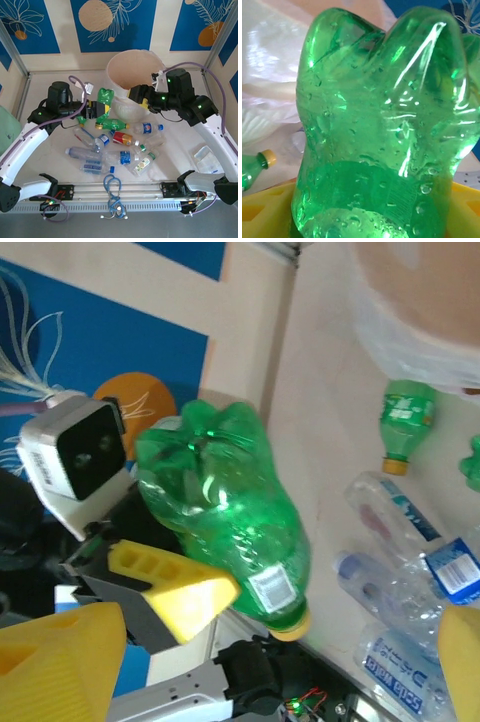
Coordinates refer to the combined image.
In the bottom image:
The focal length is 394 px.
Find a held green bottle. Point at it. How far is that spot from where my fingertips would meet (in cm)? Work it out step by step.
Where the fingertips would meet: pixel (281, 622), depth ≈ 9.4 cm
Held green bottle: pixel (233, 513), depth ≈ 16.7 cm
Ahead = object depth - fingertip depth = 16.7 - 9.4 = 7.3 cm
Right of the fingertips ≈ -1.9 cm
Down from the fingertips ≈ -2.0 cm
Total distance = sqrt(ahead^2 + right^2 + down^2) = sqrt(7.3^2 + (-1.9)^2 + (-2.0)^2) = 7.8 cm
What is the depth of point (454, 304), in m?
0.23
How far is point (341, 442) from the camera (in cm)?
61.0
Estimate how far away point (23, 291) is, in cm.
59.8
